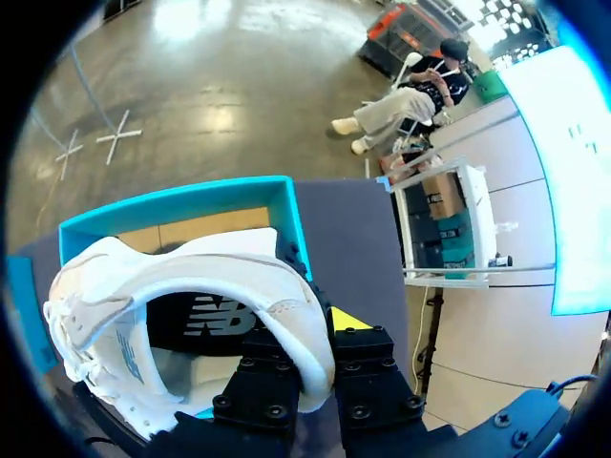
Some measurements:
**Measured from the camera, is the point at (340, 220) farther than the point at (380, 134)? Reply YES or NO.**
NO

**distance from camera to the point at (218, 140) in m?**
1.1 m.

**Does the point at (458, 169) lie beyond 2.3 m of the camera? Reply YES or NO.**
NO

